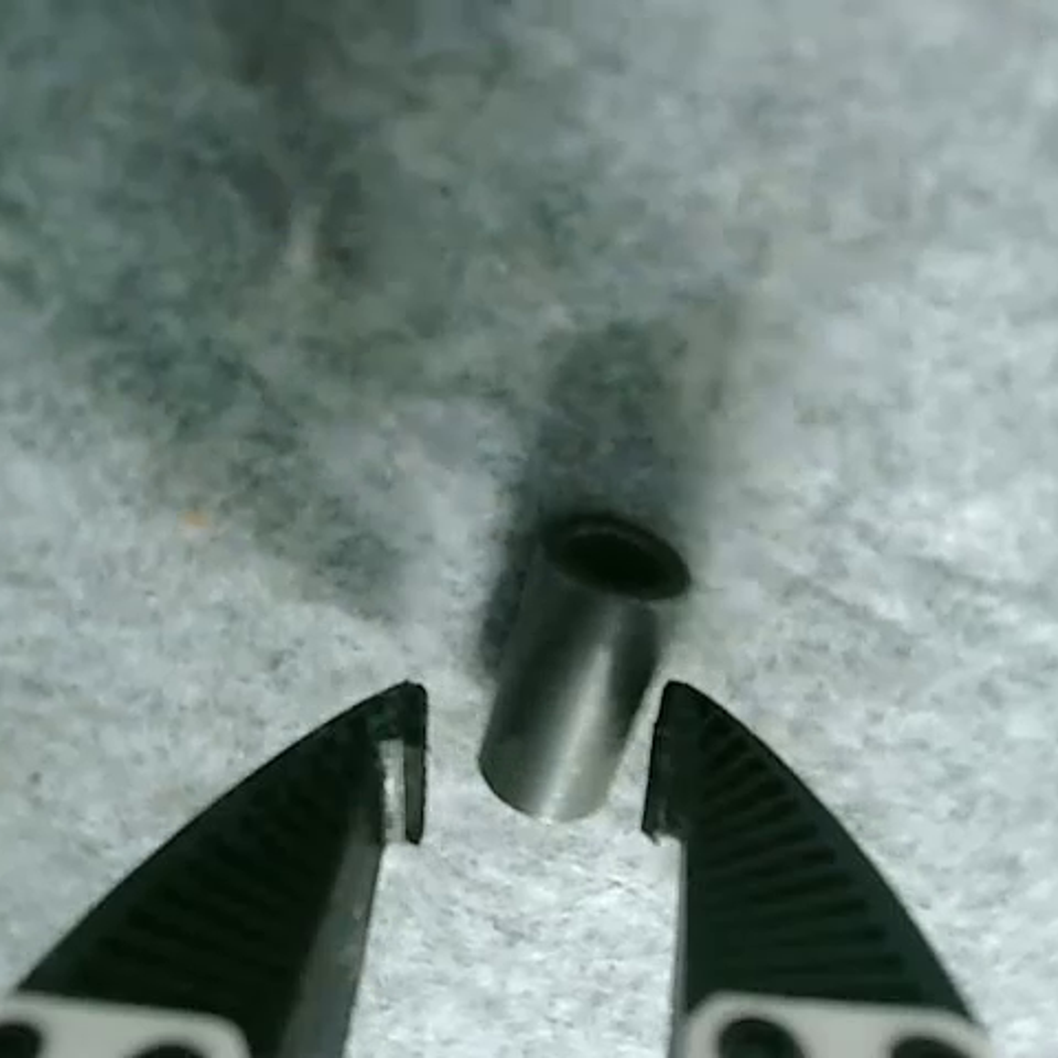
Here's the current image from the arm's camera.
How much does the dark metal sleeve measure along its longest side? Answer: Roughly 3.6 centimetres.
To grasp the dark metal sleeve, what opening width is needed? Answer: Roughly 1.6 centimetres.
